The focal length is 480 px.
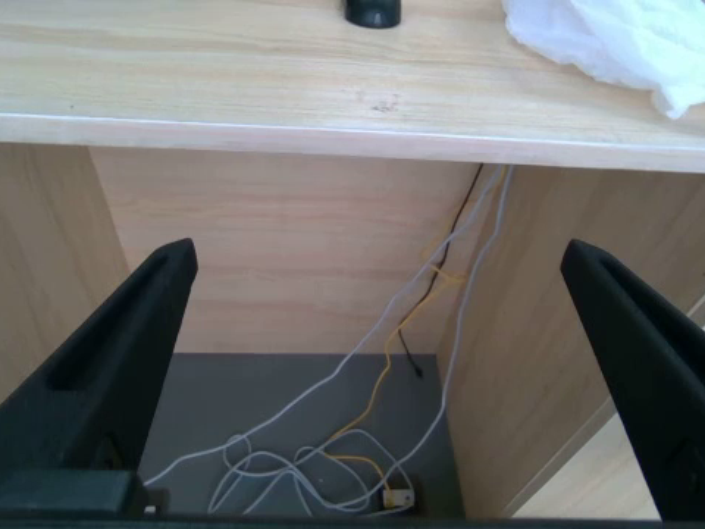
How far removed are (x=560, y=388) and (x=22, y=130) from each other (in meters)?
0.711

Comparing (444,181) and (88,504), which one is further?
(444,181)

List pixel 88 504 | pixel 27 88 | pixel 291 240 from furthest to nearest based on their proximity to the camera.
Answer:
pixel 291 240
pixel 27 88
pixel 88 504

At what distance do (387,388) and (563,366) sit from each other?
604 millimetres

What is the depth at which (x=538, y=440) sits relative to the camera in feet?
2.561

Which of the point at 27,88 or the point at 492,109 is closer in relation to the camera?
the point at 27,88

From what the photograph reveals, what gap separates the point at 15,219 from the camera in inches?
25.51

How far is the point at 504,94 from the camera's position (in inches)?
13.75

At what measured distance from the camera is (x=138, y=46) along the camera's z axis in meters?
0.351

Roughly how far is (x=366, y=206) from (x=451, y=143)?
26.93 inches

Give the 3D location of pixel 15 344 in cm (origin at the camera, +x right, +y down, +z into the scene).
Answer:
(-43.9, 10.5, 64.1)

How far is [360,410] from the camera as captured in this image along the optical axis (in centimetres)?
120.9

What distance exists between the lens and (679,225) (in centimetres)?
50.8

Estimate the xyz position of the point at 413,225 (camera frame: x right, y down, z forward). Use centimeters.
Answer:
(12.5, -7.9, 101.2)

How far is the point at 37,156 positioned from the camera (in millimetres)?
707

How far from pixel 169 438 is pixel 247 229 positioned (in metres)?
0.527

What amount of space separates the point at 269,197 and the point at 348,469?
63.4 cm

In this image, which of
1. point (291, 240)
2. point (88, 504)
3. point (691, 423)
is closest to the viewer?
point (88, 504)

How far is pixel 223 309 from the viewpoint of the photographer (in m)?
1.170

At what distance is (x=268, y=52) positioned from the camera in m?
0.366

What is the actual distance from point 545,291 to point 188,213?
26.21 inches

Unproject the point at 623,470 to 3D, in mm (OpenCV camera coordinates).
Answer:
(398, 303, 726)

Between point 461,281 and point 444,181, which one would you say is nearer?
point 444,181
